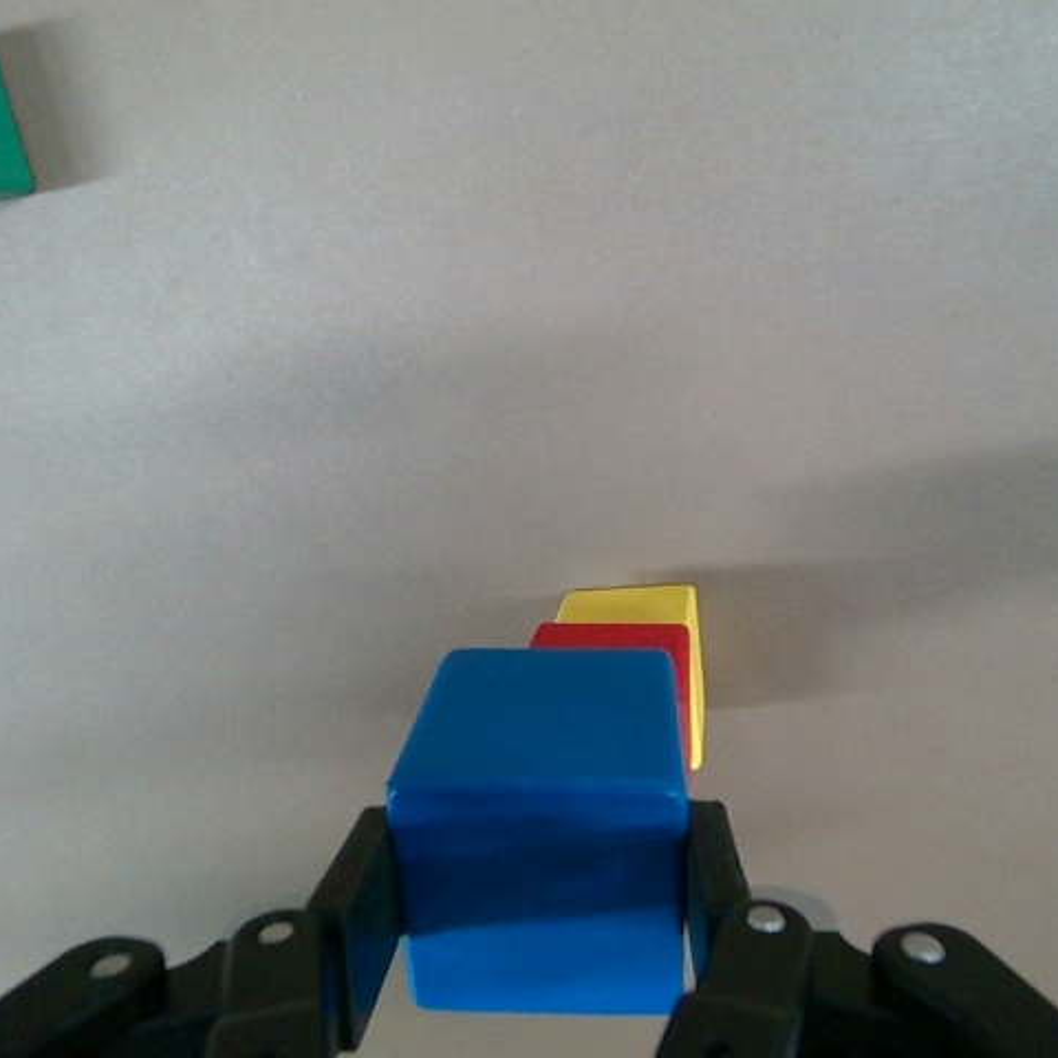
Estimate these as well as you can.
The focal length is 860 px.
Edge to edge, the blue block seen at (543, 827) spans 4.9 cm.
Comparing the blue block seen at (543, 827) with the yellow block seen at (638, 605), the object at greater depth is the yellow block.
